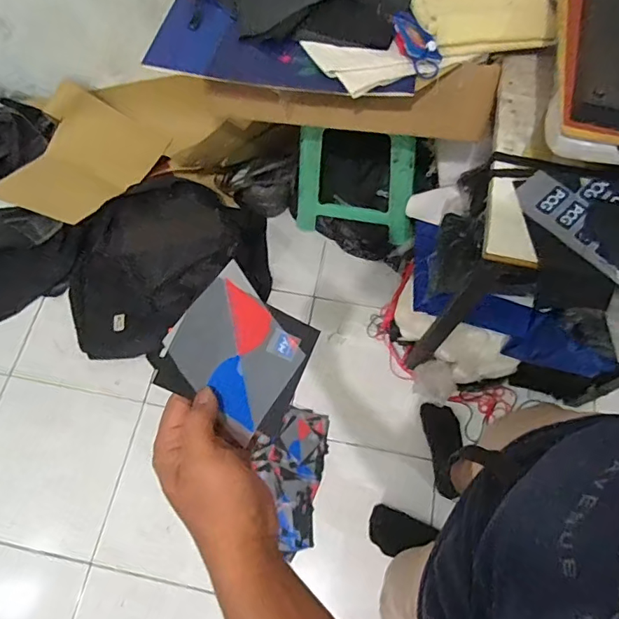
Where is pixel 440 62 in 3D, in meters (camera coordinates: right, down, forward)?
(0.243, -0.457, 0.886)

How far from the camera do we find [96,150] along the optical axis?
1.61m

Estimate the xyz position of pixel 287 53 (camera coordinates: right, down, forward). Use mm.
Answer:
(-43, -498, 933)

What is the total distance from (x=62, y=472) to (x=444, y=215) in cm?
118.9

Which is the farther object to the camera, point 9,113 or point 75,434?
point 9,113

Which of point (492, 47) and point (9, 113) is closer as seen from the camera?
point (492, 47)

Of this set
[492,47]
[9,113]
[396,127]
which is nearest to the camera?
[492,47]

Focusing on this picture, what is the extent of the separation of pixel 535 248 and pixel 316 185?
2.432 feet

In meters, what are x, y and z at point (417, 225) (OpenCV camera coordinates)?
(0.309, -0.239, 1.369)

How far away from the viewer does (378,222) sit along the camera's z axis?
1404 millimetres

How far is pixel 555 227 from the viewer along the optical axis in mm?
787

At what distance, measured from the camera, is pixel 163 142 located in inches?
66.72

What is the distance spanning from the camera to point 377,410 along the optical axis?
4.298 feet

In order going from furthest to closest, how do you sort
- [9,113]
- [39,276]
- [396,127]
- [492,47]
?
[9,113] → [39,276] → [396,127] → [492,47]

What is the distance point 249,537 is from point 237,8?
1.10 metres

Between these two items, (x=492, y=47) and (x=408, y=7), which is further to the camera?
(x=408, y=7)

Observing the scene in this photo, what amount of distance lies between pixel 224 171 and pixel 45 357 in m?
0.77

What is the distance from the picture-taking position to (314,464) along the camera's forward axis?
4.061 feet

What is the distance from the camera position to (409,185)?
4.166ft

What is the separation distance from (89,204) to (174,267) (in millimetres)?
501

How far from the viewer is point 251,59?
3.046ft

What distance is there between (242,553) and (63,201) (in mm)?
1581

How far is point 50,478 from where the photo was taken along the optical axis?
1.25 metres
